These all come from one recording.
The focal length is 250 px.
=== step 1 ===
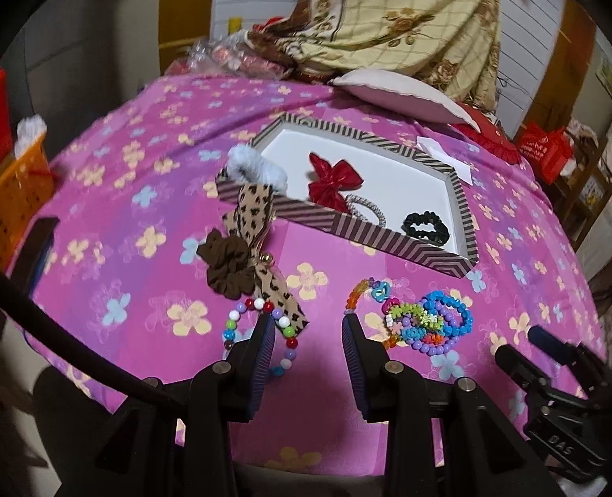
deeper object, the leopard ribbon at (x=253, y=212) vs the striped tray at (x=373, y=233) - The striped tray
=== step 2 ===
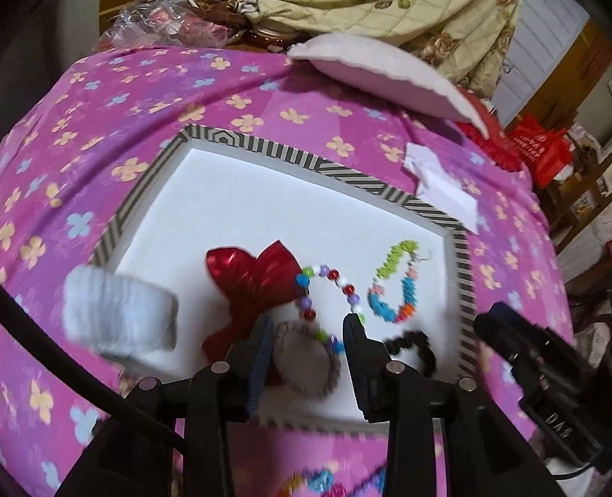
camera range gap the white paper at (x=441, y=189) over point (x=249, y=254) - 12.0 centimeters
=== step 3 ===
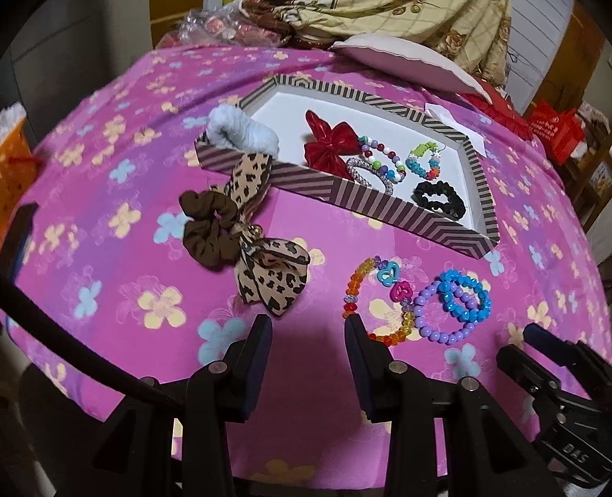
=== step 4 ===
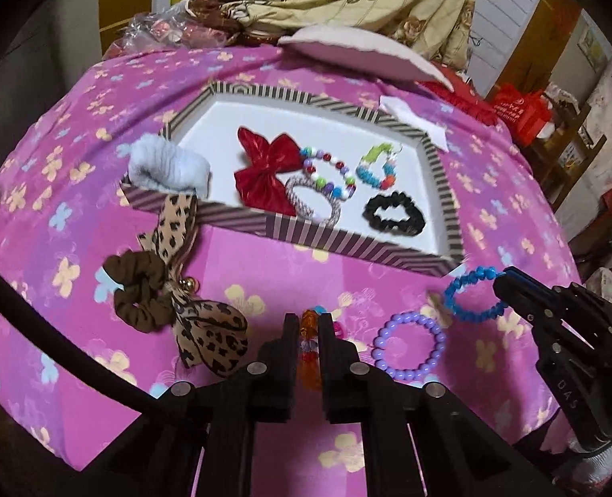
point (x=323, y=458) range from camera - 12.9 centimeters
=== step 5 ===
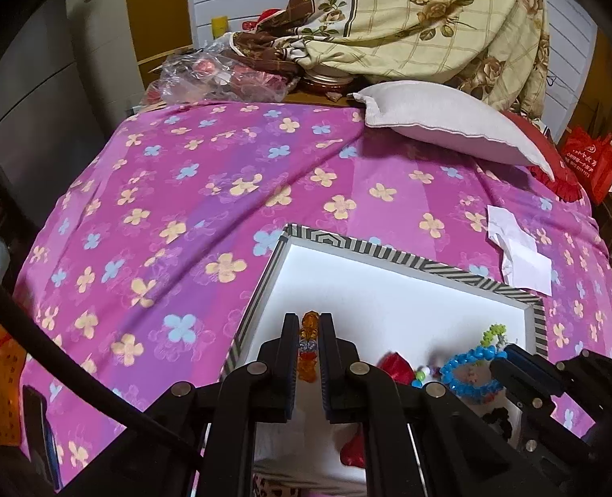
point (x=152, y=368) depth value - 19.3 centimeters
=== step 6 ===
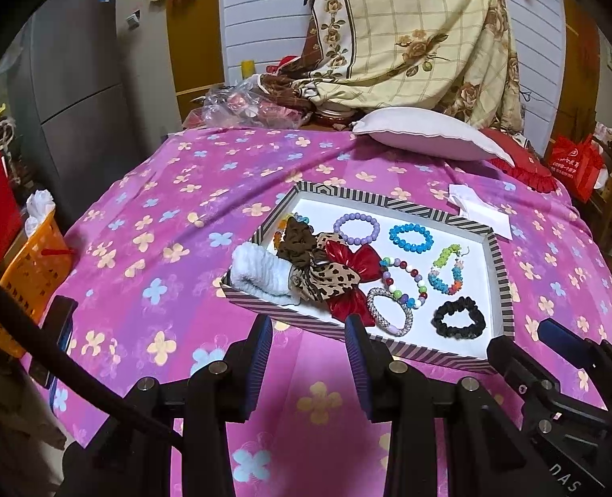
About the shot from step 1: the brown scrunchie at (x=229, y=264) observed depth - 21.2 centimeters
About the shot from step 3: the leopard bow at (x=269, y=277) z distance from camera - 16.9 centimeters
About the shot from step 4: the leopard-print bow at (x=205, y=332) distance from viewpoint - 14.3 centimeters
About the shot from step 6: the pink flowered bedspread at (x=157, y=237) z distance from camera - 34.8 centimeters
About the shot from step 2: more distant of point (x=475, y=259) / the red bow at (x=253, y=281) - Point (x=475, y=259)
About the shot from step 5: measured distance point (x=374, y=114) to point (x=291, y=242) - 22.9 centimeters
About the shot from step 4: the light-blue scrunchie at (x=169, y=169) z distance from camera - 18.3 centimeters
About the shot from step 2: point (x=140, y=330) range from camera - 12.9 centimeters
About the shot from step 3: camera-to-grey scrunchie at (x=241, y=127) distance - 21.1 centimeters
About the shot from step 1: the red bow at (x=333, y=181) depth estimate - 31.5 centimeters
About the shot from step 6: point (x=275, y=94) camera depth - 78.6 centimeters
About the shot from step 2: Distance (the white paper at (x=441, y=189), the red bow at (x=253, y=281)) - 28.2 centimeters
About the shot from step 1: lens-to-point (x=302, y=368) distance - 18.9 centimeters
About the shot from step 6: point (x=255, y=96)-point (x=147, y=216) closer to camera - Point (x=147, y=216)
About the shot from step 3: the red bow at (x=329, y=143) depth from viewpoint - 25.5 centimeters
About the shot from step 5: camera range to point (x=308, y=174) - 34.9 centimeters
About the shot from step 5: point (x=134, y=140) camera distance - 40.2 centimeters
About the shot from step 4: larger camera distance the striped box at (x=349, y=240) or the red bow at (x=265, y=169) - The red bow
